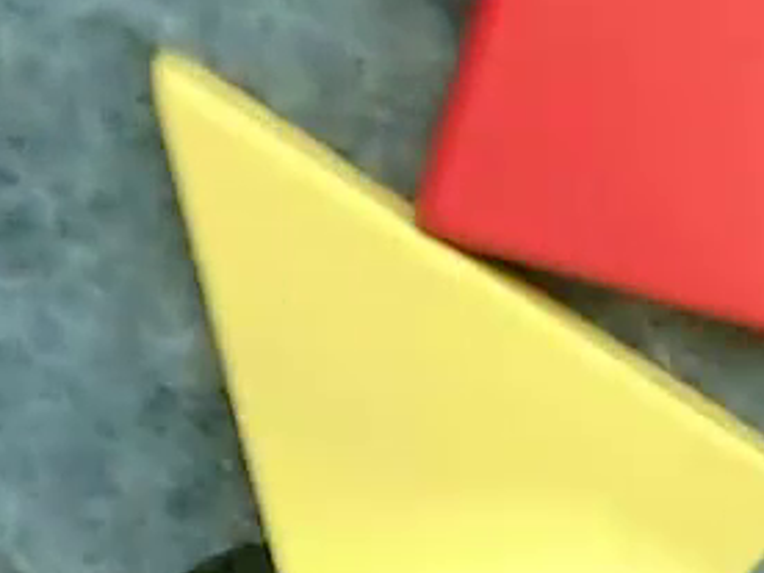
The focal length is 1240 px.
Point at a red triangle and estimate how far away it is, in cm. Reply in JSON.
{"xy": [759, 98], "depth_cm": 9.6}
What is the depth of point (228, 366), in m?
0.106
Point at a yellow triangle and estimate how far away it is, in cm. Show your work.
Location: (507, 513)
Edge pixels: (264, 512), (698, 398)
Apparent size = √((698 − 264)² + (512 − 398)²) = 449 px
True size ≈ 3.8 cm
Distance = focal length × true size / apparent size = 1240 × 3.8 / 449 = 10.5 cm
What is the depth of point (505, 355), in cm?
10.3
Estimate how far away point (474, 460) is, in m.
0.107
